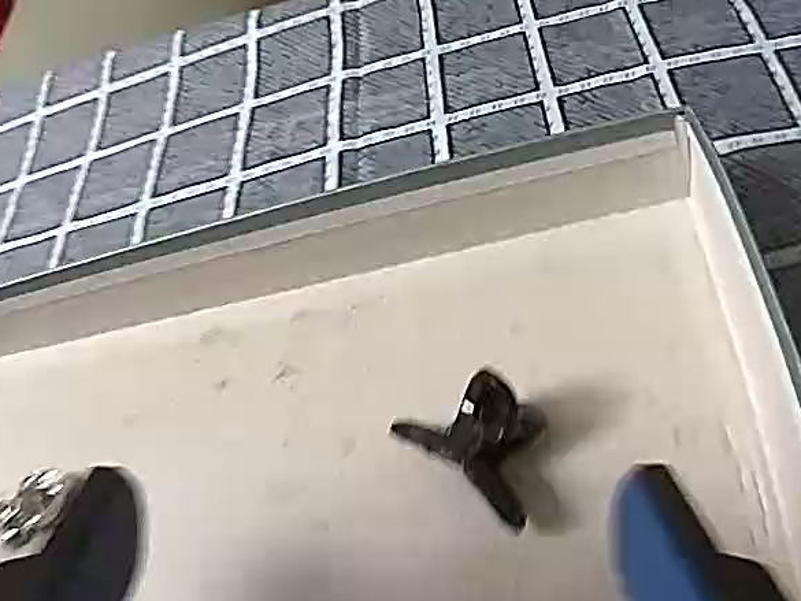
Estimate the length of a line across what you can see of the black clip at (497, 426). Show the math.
Real size ≈ 2.3 cm
Edges: (461, 471), (520, 399)
Apparent size = √((520 - 461)² + (471 - 399)²) = 93 px
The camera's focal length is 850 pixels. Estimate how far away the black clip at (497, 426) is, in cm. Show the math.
Distance from the camera = focal length × real size / apparent size = 850 × 2.3 / 93 = 21.0 cm
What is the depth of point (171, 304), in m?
0.266
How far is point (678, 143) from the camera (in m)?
0.216
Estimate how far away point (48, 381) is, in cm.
27.5
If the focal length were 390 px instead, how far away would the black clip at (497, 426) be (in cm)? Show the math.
Distance from the camera = focal length × real size / apparent size = 390 × 2.3 / 93 = 9.6 cm
